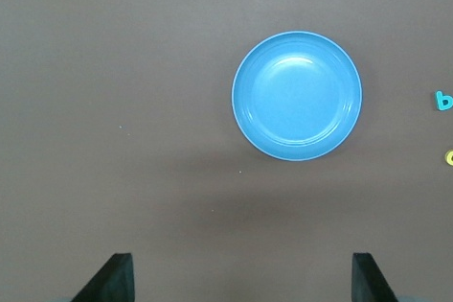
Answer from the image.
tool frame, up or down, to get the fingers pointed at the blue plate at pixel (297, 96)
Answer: up
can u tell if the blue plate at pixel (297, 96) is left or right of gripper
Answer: right
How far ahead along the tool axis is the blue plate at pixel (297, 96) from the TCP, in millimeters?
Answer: 422
